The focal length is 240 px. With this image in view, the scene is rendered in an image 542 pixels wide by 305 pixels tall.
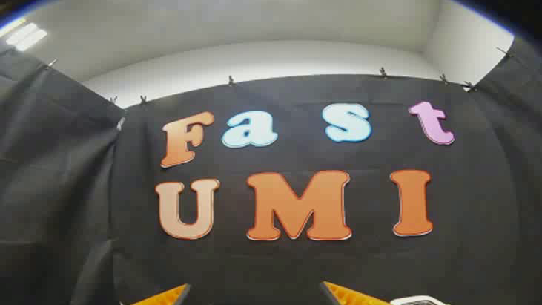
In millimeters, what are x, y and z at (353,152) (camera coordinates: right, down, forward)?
(285, -10, 817)

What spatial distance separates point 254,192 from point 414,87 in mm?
856

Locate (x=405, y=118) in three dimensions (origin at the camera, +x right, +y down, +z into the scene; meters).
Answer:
(0.521, -0.180, 0.842)

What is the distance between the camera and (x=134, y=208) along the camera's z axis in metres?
0.887

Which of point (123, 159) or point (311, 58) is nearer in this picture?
point (123, 159)

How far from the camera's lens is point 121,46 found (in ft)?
5.534

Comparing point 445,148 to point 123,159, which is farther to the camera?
point 123,159

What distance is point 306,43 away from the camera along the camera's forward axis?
1887 mm

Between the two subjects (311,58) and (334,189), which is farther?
(311,58)

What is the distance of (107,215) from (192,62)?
1.510 m

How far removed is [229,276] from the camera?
71.4cm

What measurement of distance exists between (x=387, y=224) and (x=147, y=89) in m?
1.920

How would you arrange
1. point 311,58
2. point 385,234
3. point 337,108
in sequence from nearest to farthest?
point 385,234 < point 337,108 < point 311,58

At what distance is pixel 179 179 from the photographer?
2.931ft

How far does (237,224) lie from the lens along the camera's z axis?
782 millimetres

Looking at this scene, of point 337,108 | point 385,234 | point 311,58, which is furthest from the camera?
point 311,58

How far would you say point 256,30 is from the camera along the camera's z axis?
1.858 metres

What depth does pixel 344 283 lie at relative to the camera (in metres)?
0.645

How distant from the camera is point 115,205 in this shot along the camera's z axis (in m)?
0.912

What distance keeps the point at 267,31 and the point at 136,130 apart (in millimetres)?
1503

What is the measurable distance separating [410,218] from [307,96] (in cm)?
63.9

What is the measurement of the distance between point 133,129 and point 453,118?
1.445 metres

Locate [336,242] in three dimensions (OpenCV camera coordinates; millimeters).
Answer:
(217, 318, 704)
